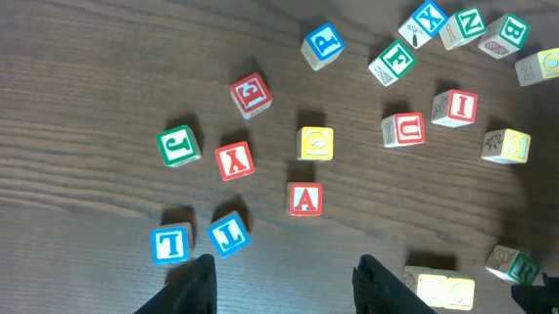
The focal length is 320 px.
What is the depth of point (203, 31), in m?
0.324
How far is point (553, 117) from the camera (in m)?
0.367
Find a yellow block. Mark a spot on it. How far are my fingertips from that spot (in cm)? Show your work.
Where the fingertips would meet: at (280, 273), depth ≈ 9.5 cm
Yellow block: at (316, 136), depth ≈ 30.1 cm
Ahead = object depth − fingertip depth = 30.1 − 9.5 = 20.6 cm
Right of the fingertips ≈ 3.2 cm
Down from the fingertips ≈ -5.7 cm
Distance = √(ahead² + right² + down²) = √(20.6² + 3.2² + (-5.7)²) = 21.6 cm
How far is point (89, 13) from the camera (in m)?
0.312
